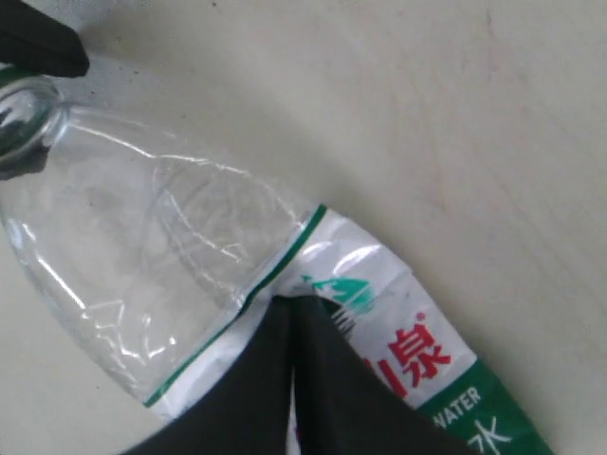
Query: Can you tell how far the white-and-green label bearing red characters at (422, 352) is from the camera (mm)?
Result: 102
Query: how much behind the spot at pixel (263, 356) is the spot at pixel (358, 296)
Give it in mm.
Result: 20
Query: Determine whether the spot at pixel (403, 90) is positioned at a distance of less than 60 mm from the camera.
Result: No.
